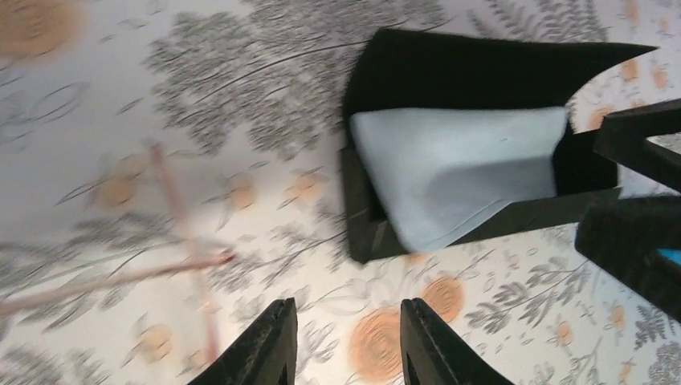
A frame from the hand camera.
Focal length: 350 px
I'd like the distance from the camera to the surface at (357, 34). 172 millimeters.
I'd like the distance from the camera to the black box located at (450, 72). 150 millimeters.
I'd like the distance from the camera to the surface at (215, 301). 148 millimeters.
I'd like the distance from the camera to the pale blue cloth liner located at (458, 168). 179 millimeters.
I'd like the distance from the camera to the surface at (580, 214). 192 millimeters.
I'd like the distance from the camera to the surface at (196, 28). 144 millimeters.
